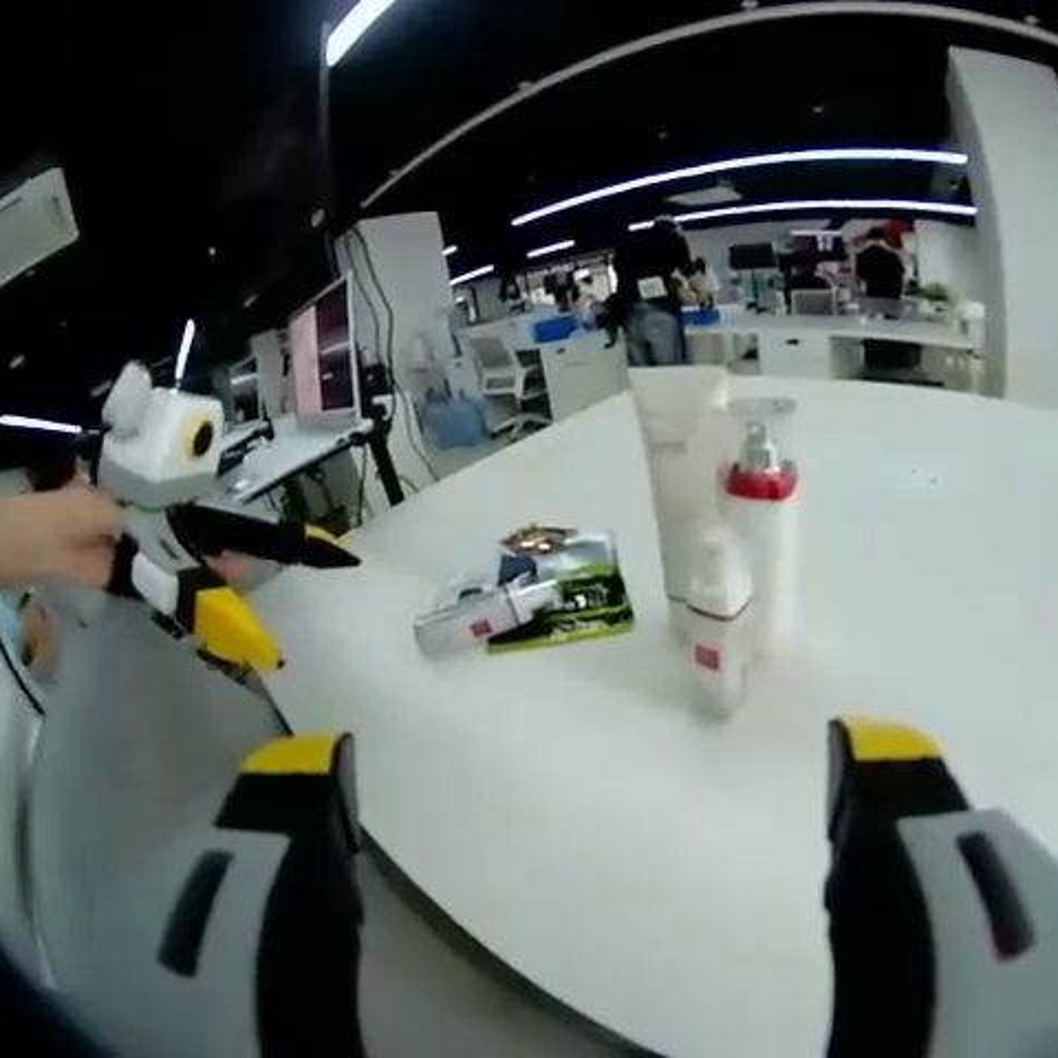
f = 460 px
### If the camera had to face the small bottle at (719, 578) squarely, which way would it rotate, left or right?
right

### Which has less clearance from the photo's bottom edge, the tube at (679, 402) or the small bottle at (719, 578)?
the small bottle

